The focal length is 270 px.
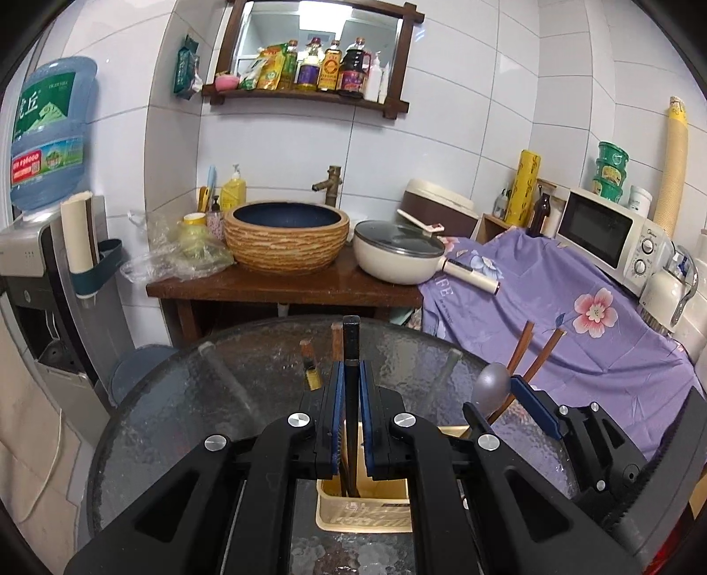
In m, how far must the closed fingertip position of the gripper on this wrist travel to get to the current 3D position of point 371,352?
0.402

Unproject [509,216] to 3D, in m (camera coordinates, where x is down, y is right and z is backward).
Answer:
(-0.362, 0.691, -1.023)

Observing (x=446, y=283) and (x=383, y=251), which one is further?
(x=446, y=283)

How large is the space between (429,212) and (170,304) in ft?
2.986

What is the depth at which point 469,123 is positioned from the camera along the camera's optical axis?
3.024 feet

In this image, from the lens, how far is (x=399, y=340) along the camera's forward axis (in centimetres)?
57.1

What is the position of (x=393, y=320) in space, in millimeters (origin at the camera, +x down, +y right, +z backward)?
(67, 119, -808)

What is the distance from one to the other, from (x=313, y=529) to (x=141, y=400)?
0.321 m

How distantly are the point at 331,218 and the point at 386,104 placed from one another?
0.481 meters

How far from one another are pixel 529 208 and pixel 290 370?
1141 millimetres

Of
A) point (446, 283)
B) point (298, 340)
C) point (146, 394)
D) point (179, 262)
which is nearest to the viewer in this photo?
point (146, 394)

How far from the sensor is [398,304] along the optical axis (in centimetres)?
75.4

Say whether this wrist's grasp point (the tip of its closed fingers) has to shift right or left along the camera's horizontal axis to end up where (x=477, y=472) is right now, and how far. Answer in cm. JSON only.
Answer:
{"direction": "right", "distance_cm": 3.5}

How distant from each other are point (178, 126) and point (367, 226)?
2.328 ft

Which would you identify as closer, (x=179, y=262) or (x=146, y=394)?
(x=146, y=394)

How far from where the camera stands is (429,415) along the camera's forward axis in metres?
0.406

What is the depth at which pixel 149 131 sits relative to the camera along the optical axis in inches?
17.56

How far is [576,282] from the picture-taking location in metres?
0.670

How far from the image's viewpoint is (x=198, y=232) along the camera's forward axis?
69.1 cm

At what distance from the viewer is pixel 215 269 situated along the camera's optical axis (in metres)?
0.682

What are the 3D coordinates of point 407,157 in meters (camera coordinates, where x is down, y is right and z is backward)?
(-0.566, 0.217, -0.980)

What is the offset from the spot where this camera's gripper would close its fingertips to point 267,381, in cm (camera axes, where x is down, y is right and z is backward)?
(10.3, -14.1, -28.8)

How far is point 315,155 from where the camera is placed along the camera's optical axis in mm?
920

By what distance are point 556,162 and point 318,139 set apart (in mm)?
1039

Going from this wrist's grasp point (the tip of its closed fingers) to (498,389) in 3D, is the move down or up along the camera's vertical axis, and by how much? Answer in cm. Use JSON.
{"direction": "down", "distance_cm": 2.7}

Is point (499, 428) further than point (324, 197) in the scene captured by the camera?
No

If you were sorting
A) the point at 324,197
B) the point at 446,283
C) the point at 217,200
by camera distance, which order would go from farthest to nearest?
the point at 324,197 > the point at 217,200 > the point at 446,283
